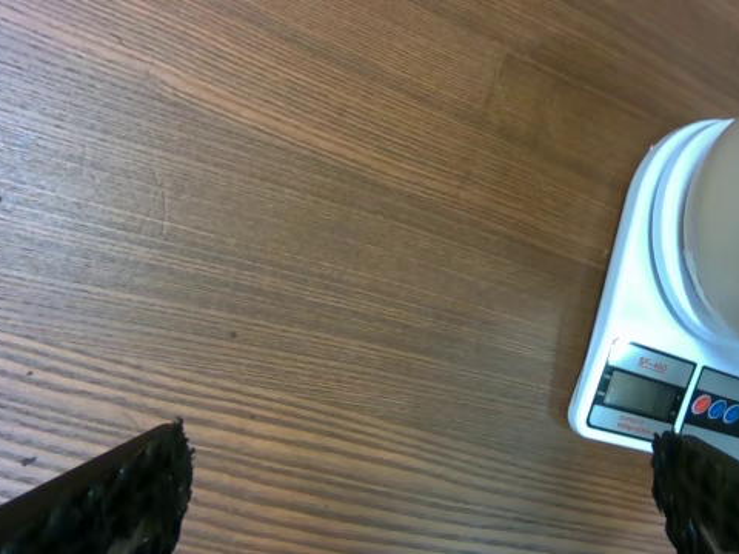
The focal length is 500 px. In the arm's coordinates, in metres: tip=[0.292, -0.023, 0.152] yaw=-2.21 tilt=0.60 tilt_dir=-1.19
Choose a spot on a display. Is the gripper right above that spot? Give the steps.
Display: at (639, 394)
Where the gripper would land: (320, 357)
Error right in the image ~ 0.186 m
Error up in the image ~ -0.026 m
Image right, in the arm's axes = (cos(yaw), sin(yaw)) = (cos(-2.21), sin(-2.21)) = (-0.597, -0.803)
Image up, in the arm's axes = (-sin(yaw), cos(yaw)) = (0.803, -0.597)
Move = error right * image right + error up * image up = 0.186 * (-0.597, -0.803) + (-0.026) * (0.803, -0.597) = (-0.132, -0.134) m
Target = tip + move = (0.292, -0.023) + (-0.132, -0.134) = (0.160, -0.157) m
Length of the move = sqrt((-0.132)**2 + (-0.134)**2) = 0.188 m
Lined up (within 0.02 m)? 0.188 >= 0.02, so no
